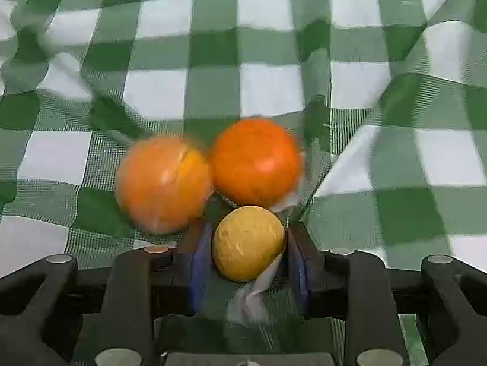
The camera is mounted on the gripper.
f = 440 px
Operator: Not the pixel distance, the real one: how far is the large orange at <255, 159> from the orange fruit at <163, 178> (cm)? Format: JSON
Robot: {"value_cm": 3.6}
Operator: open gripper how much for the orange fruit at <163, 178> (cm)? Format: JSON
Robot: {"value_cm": 3.6}
